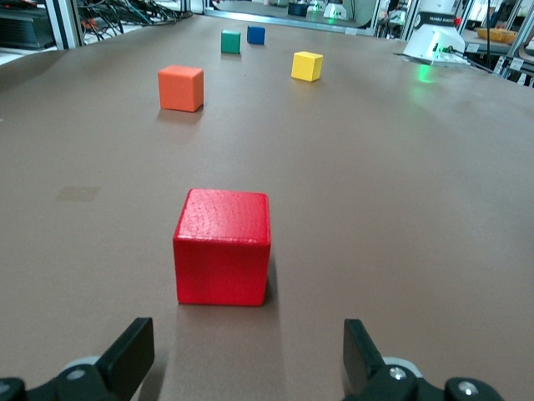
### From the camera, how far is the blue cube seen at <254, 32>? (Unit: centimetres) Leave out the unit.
106.4

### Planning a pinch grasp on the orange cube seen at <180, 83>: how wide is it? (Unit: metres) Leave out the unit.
0.059

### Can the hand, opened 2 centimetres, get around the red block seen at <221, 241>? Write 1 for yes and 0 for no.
0

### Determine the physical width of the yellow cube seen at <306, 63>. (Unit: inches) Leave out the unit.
2.3

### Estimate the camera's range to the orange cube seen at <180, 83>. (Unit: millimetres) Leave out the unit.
431

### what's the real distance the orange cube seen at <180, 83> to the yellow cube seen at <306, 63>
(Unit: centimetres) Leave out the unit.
34.0

